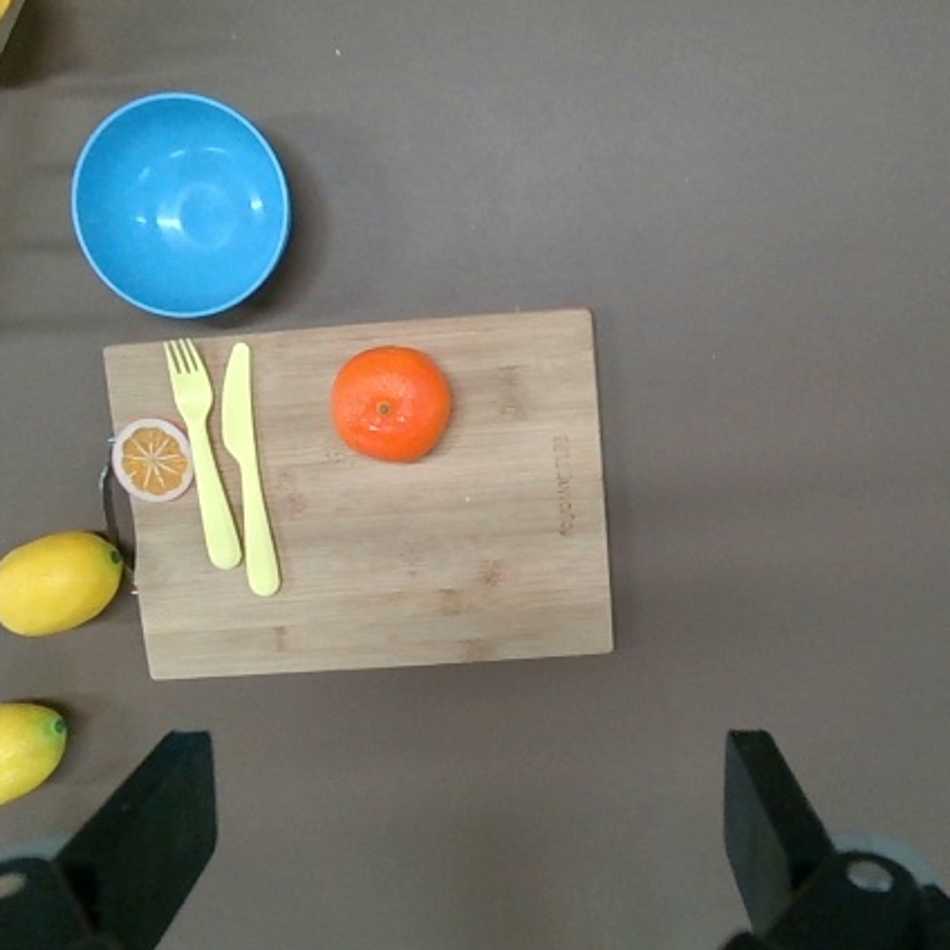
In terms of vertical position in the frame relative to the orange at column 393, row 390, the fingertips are further down.
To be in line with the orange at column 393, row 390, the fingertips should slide 0.07 m left.
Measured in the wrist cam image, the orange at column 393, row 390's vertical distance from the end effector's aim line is 0.05 m up.
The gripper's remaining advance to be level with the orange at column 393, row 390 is 0.37 m.
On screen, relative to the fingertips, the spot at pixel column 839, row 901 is lower.
